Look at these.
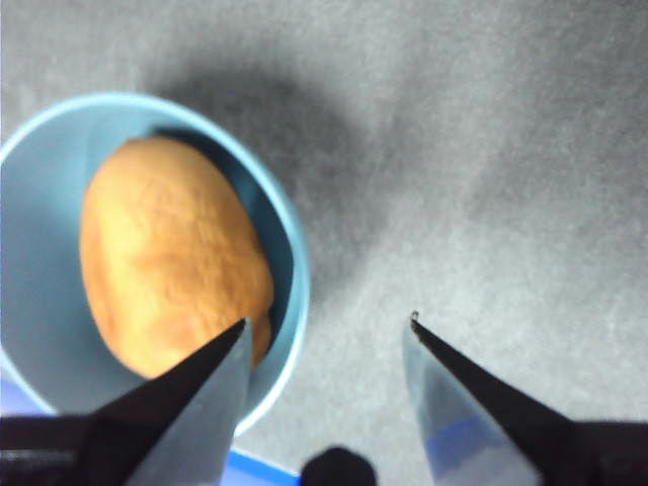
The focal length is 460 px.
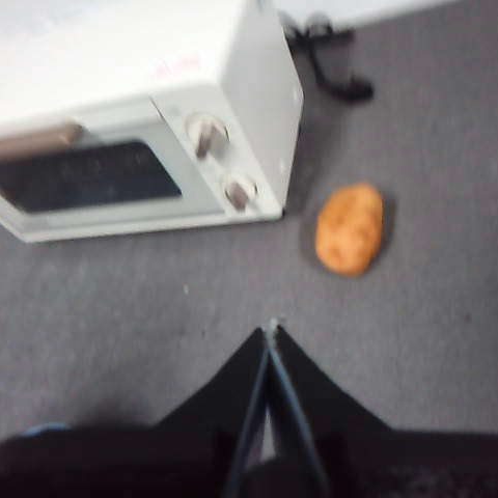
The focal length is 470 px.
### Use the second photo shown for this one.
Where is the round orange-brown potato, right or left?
right

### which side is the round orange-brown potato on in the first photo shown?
left

